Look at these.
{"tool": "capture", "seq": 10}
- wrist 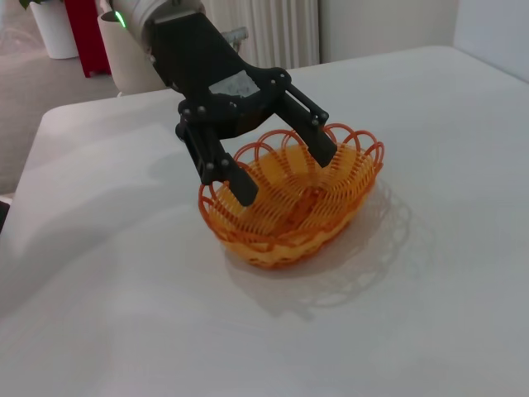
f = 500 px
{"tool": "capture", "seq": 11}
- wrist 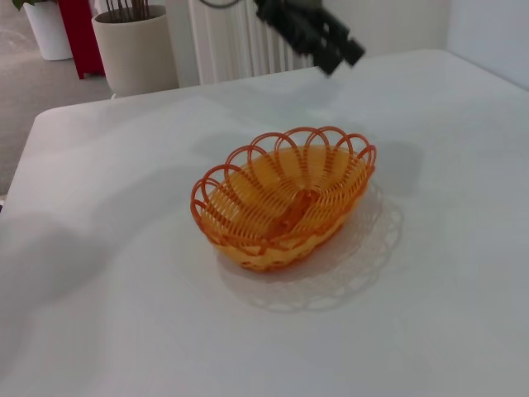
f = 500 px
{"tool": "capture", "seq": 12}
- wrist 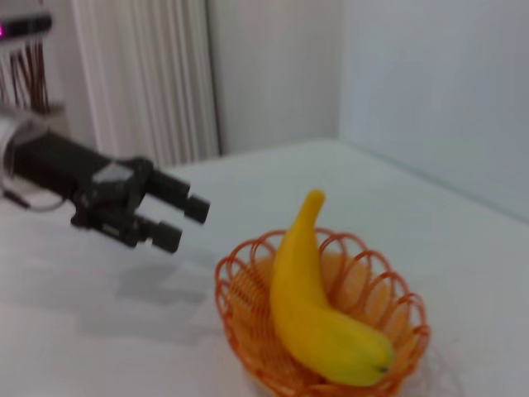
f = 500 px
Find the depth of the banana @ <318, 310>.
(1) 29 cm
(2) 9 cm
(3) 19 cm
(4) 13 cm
1
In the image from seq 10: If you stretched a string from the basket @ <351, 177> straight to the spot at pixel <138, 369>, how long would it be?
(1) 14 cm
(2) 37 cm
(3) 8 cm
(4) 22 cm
4
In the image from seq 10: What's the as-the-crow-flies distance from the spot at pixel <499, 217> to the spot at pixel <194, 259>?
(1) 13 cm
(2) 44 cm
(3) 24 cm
3
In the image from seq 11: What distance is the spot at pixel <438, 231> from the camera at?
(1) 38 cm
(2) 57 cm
1
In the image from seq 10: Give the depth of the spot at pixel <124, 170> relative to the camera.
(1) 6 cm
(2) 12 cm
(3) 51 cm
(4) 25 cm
3
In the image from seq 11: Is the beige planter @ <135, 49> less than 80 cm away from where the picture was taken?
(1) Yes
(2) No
2
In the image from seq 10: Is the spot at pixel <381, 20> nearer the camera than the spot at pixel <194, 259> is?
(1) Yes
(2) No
2
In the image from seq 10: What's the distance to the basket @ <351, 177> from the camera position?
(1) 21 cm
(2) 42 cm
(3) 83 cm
2
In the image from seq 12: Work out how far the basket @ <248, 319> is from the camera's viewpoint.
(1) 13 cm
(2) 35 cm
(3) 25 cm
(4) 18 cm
2
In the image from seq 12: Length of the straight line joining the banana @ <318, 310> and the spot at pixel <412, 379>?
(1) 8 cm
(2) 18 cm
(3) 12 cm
1
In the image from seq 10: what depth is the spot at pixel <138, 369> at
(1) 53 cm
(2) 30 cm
2
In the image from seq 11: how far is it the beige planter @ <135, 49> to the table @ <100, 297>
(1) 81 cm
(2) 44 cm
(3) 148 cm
3
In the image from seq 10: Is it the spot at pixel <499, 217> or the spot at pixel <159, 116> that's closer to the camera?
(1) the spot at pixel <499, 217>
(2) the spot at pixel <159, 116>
1
